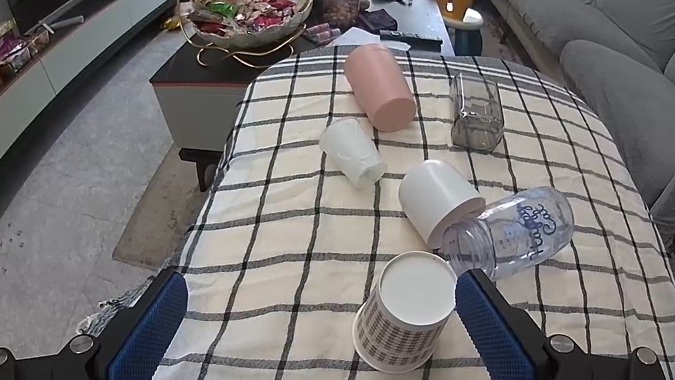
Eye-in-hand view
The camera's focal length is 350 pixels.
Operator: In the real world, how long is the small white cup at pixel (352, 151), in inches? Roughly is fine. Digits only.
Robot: 3
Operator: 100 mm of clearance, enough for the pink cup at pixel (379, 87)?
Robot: Yes.
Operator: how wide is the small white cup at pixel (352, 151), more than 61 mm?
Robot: No.
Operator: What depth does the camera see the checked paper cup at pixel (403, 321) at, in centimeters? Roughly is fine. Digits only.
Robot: 18
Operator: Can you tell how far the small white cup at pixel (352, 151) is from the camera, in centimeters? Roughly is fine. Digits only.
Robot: 35
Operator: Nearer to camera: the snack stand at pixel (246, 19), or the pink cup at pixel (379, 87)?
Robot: pink cup
